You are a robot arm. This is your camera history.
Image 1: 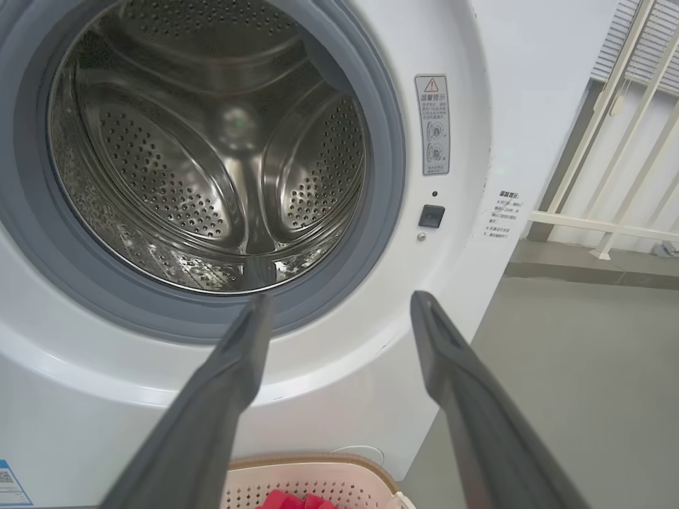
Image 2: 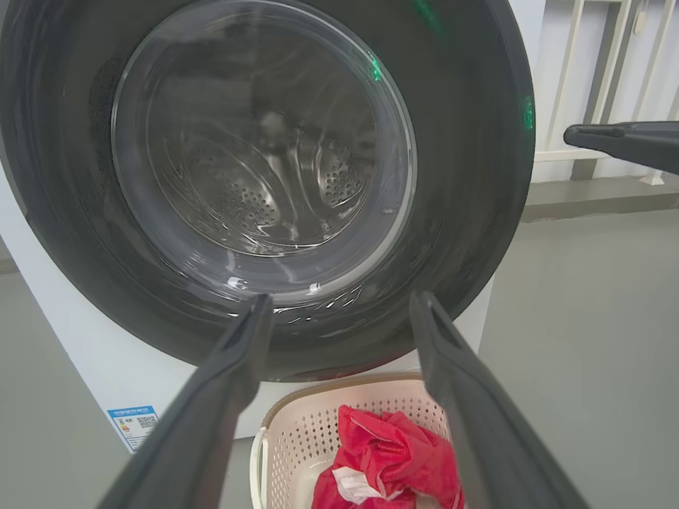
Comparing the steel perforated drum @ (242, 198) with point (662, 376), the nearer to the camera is the steel perforated drum @ (242, 198).
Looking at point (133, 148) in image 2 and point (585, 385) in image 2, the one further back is point (585, 385) in image 2.
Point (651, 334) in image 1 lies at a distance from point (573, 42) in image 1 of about 123.7 cm.
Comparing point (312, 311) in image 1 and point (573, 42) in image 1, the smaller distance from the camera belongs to point (573, 42) in image 1.
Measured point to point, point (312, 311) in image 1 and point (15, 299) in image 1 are 25.9 cm apart.
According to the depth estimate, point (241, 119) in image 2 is 36.1 cm from the camera.
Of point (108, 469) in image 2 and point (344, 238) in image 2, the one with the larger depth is point (108, 469) in image 2.
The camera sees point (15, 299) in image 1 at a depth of 28.6 cm.
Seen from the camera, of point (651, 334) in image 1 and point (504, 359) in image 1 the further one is point (651, 334) in image 1.
